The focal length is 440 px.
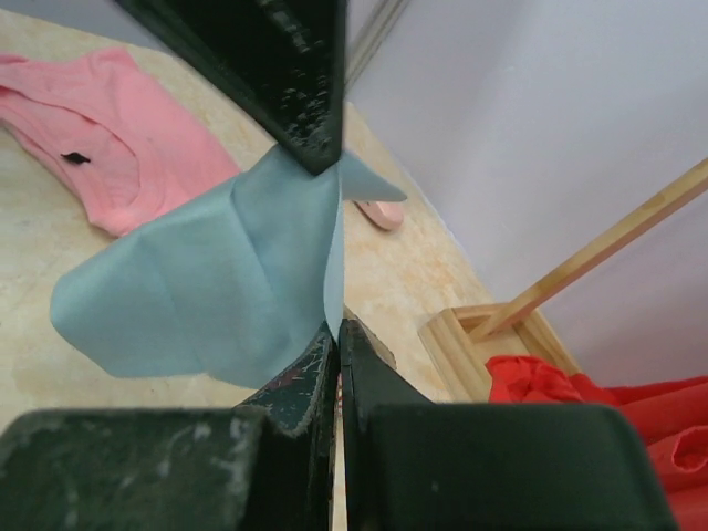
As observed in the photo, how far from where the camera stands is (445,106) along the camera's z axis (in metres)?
0.757

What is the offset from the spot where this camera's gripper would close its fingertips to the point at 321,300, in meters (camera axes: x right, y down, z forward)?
(-0.008, -0.009, 0.003)

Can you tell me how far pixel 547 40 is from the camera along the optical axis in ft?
2.074

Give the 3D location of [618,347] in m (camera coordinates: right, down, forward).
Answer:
(0.369, 0.110, 0.598)

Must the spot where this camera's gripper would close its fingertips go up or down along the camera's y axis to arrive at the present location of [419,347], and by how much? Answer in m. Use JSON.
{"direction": "down", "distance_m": 0.076}

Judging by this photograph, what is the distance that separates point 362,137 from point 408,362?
476mm

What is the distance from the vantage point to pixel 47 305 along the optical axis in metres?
0.316

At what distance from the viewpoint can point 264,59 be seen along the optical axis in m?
0.110

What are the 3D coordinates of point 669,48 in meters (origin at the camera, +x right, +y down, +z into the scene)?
(0.393, -0.275, 0.533)

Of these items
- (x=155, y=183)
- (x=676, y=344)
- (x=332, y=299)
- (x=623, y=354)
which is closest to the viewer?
(x=332, y=299)

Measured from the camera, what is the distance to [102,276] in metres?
0.142

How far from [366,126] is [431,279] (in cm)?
38.1

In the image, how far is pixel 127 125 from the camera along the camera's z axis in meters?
0.448

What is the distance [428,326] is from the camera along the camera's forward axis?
53.4 centimetres

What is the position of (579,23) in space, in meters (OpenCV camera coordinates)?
(0.316, -0.344, 0.600)

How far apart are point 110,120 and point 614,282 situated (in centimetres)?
65.4

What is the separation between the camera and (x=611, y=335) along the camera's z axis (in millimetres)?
604

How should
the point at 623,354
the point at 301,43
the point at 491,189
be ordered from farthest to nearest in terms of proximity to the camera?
the point at 491,189 > the point at 623,354 > the point at 301,43

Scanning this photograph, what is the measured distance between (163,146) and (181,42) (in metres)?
0.396

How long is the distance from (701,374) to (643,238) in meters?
0.183

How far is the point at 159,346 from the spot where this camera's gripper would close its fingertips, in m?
0.071

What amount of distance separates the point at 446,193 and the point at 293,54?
68.7 cm

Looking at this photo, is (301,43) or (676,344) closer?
(301,43)

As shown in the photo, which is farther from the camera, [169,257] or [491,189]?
[491,189]

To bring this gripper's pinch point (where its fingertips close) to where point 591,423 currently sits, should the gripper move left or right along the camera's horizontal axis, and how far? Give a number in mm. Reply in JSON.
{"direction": "right", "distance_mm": 23}

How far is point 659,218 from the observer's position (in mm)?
459

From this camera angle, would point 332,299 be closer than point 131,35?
Yes
